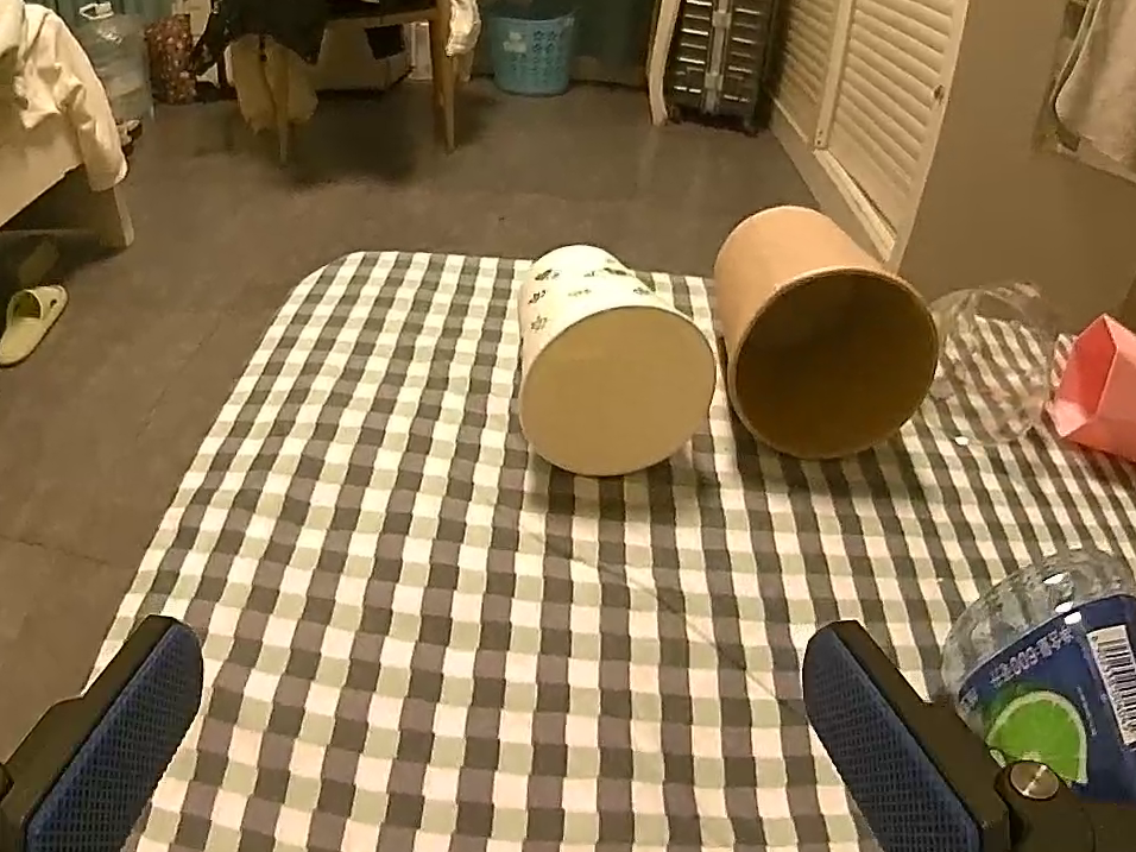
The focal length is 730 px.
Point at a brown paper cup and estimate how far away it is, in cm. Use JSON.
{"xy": [827, 340], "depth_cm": 31.8}
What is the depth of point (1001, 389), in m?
0.310
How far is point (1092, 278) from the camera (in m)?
1.142
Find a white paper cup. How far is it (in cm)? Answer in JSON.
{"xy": [617, 372], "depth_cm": 25.1}
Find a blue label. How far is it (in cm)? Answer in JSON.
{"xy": [1078, 694], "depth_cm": 13.5}
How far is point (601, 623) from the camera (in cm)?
22.5
